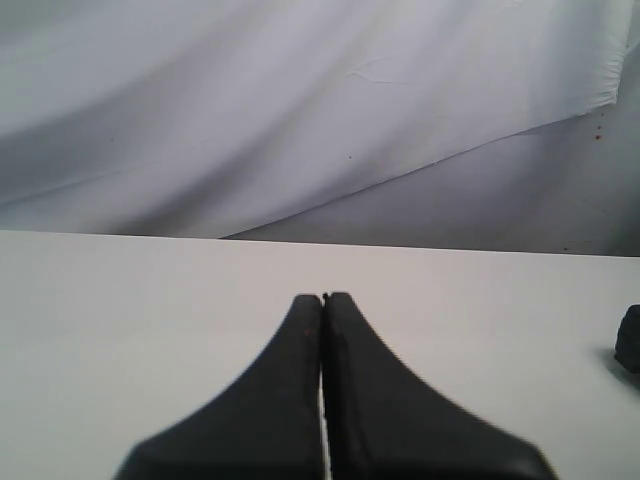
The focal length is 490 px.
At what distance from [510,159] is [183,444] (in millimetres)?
902

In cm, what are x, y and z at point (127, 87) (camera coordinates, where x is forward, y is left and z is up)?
(77.4, 29.8, 20.3)

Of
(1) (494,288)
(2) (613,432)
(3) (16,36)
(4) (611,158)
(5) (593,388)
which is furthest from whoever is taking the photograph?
(4) (611,158)

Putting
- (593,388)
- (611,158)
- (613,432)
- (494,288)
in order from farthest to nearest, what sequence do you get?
(611,158) → (494,288) → (593,388) → (613,432)

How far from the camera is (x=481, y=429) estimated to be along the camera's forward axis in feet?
0.205

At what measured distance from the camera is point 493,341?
523 millimetres

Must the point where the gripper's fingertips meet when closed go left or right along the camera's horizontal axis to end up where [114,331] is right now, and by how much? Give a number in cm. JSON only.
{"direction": "left", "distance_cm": 20.0}

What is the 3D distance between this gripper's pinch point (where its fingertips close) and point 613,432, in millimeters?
412

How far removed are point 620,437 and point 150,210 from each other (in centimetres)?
74.8

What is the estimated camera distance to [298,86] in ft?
2.603

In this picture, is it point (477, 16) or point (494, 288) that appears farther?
point (477, 16)

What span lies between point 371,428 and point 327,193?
0.840 meters

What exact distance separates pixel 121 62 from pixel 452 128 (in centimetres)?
53.9

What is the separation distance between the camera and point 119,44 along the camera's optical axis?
749mm

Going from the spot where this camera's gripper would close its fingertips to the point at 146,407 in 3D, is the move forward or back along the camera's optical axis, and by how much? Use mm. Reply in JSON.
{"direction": "forward", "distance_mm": 276}

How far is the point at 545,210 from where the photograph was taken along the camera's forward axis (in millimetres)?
950

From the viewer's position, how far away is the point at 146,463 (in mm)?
52

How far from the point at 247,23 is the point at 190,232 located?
0.387 m

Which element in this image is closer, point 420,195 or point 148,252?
point 148,252

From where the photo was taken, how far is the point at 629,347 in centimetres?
45.4

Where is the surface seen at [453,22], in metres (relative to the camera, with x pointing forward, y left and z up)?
(0.752, -0.205, 0.296)

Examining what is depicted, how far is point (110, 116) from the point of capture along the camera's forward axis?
2.593 ft

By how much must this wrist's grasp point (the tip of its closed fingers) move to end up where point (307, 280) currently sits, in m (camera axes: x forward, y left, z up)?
(0.488, 0.015, -0.046)

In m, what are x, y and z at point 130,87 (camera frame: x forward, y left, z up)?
(0.773, 0.293, 0.203)

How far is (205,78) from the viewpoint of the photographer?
777 millimetres

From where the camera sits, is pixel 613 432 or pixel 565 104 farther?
pixel 565 104

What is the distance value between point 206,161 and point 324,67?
9.96 inches
